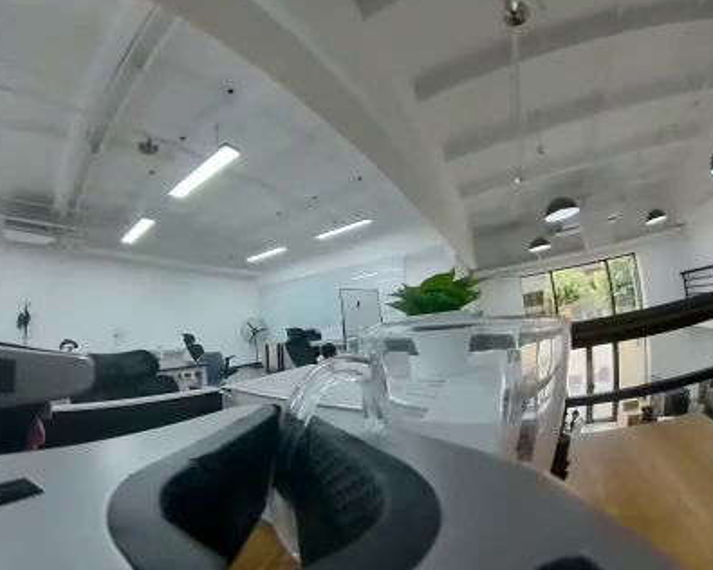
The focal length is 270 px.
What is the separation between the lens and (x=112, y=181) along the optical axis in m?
3.06

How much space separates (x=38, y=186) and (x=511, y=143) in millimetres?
7758

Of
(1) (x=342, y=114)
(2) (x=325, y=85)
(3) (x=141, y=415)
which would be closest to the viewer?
(3) (x=141, y=415)

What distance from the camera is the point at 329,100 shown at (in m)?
1.25

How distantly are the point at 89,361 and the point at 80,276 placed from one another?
6.37 metres

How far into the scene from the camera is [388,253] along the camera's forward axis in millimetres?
6233

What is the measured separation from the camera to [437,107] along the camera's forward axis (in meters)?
3.41

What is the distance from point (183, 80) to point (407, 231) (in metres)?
5.11

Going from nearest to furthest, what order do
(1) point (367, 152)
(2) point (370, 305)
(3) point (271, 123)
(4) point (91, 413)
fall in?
(4) point (91, 413)
(1) point (367, 152)
(3) point (271, 123)
(2) point (370, 305)

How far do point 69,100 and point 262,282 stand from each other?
18.288ft

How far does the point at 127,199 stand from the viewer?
3.59 metres

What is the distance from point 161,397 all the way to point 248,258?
6.53 meters

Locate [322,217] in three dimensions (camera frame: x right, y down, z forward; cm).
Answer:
(-75.2, -156.2, 618.7)

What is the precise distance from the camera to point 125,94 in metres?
1.80

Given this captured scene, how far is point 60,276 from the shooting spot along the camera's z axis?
132.75 inches

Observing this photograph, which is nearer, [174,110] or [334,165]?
[174,110]

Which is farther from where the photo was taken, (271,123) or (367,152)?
(271,123)

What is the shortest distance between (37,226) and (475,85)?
7495 millimetres

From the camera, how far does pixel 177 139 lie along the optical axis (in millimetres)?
2882

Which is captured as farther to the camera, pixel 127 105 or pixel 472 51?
pixel 472 51

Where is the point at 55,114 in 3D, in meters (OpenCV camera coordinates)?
(-3.312, -2.007, 1.566)

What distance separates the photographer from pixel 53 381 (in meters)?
0.09

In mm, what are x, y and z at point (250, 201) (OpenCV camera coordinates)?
(-2063, -1686, 4985)
